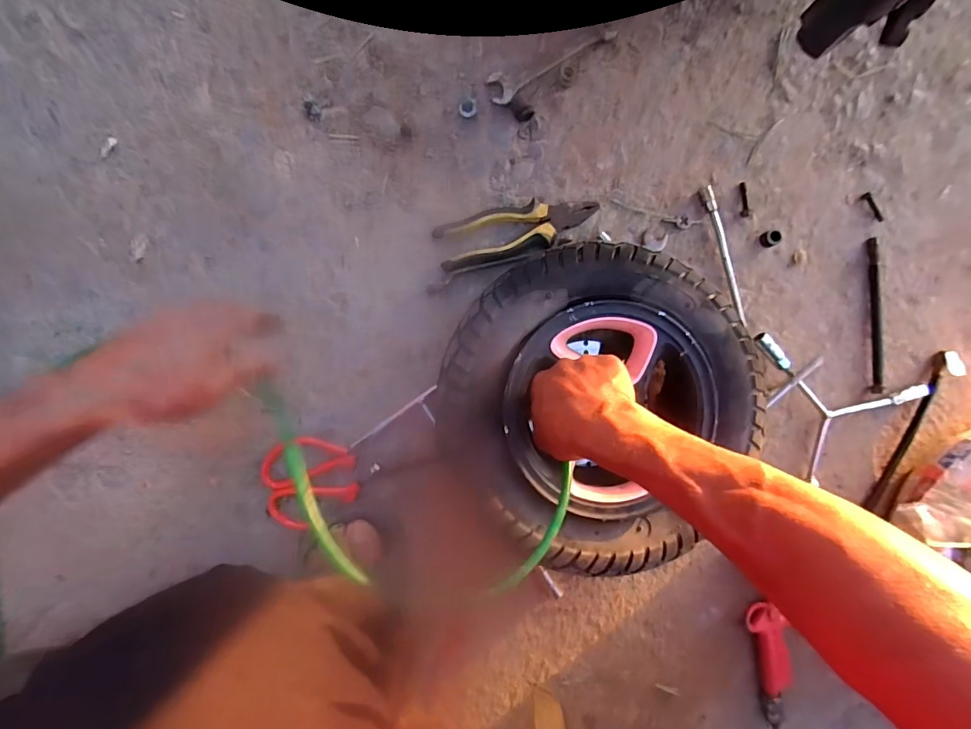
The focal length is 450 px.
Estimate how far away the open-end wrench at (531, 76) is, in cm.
53.2
